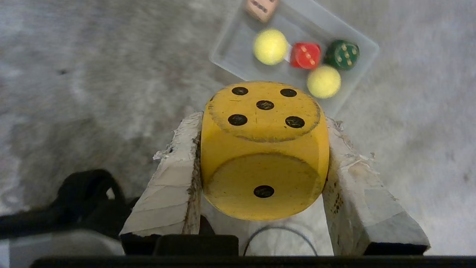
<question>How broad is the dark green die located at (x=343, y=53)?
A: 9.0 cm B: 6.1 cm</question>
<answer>B: 6.1 cm</answer>
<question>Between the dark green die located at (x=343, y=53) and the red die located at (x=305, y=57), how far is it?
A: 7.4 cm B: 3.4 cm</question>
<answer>A: 7.4 cm</answer>
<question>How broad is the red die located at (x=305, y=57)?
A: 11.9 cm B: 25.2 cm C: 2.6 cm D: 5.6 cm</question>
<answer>D: 5.6 cm</answer>
